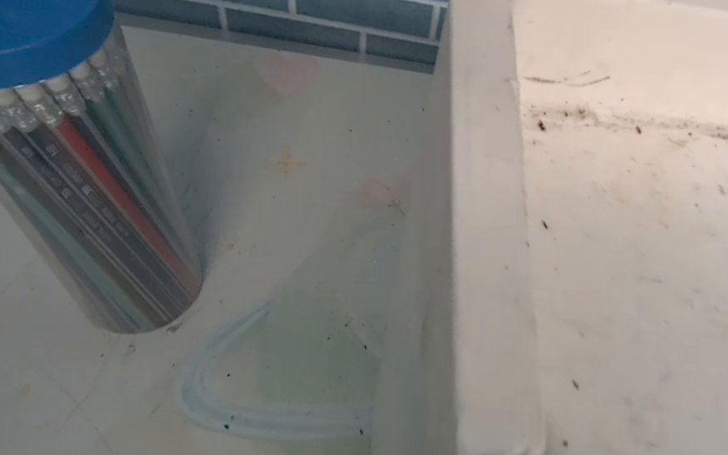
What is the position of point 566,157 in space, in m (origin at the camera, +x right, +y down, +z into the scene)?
(0.053, -0.017, 0.139)

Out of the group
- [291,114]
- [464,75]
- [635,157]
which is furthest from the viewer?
[291,114]

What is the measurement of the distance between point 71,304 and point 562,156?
33.1 cm

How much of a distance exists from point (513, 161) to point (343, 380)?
11.00 inches

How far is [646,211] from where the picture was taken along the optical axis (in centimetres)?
12.9

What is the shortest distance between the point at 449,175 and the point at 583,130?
0.198 feet

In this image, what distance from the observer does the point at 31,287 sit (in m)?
0.390

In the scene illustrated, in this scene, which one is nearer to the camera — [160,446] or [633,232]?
[633,232]

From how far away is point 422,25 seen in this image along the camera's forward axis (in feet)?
1.603

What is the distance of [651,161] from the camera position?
0.137 metres

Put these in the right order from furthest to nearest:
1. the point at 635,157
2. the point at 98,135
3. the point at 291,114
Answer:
the point at 291,114 → the point at 98,135 → the point at 635,157

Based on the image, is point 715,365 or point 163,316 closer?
point 715,365

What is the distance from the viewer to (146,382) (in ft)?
1.188

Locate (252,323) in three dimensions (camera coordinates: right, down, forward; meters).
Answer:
(-0.062, 0.054, 0.379)

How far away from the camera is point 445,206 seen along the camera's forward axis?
0.105 m

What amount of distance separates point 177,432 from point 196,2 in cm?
33.3

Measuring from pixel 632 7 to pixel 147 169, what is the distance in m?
0.234

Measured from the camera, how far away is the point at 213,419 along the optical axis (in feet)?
1.152

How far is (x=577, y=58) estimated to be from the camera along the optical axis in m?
0.136

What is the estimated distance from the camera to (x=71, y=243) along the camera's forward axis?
29.9cm

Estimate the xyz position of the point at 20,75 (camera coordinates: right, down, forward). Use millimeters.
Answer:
(-110, -50, 218)

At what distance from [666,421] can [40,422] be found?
13.26 inches

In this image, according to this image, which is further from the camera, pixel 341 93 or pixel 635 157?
pixel 341 93
